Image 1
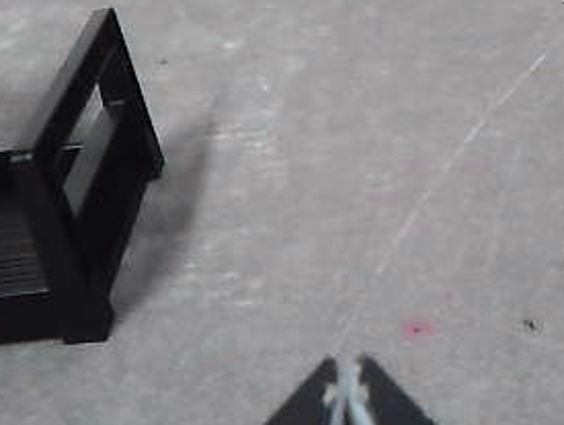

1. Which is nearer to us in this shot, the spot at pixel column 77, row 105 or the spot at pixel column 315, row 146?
the spot at pixel column 77, row 105
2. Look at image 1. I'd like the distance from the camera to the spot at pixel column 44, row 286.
34.0 cm
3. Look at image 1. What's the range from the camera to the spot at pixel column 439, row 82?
44.4 cm
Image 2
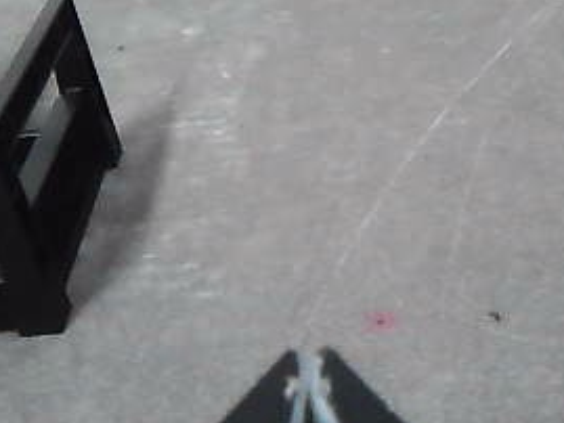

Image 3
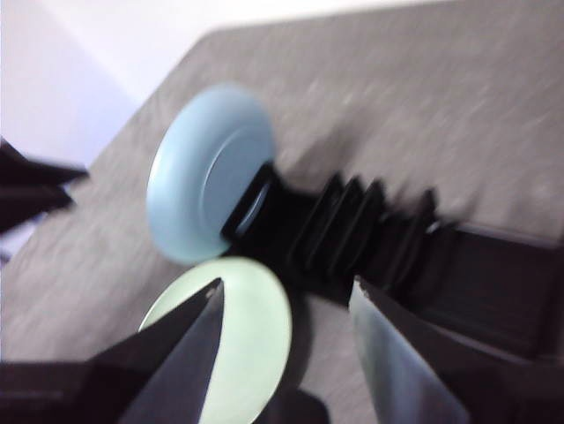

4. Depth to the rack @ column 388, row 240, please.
40.9 cm
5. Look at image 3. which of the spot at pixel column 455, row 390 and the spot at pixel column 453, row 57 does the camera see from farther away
the spot at pixel column 453, row 57
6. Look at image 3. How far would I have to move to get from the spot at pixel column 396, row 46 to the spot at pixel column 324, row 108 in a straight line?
14.5 cm
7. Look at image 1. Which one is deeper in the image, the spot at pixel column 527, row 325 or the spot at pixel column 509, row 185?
the spot at pixel column 509, row 185
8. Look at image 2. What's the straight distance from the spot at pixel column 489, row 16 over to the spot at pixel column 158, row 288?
23.7 cm
